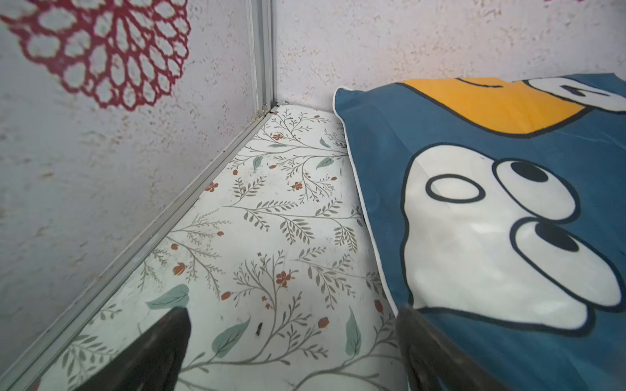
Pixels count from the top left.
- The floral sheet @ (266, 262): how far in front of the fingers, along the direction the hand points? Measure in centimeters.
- Around 10.0 centimeters
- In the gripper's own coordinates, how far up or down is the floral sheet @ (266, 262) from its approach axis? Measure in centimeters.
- 6.4 centimeters down
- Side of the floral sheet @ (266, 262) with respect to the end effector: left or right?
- Left
